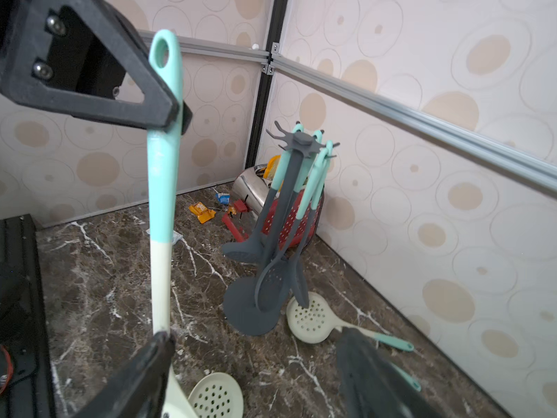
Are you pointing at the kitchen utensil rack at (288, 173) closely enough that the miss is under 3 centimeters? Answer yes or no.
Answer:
no
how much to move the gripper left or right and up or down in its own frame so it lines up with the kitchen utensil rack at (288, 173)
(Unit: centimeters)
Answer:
Shift 4.4 centimeters to the right and 2.4 centimeters down.
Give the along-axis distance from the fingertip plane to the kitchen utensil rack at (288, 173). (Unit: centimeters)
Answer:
Something like 26.5 centimeters.
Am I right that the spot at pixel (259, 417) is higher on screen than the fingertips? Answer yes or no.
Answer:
No.
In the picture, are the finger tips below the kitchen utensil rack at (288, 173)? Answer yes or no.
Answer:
Yes.
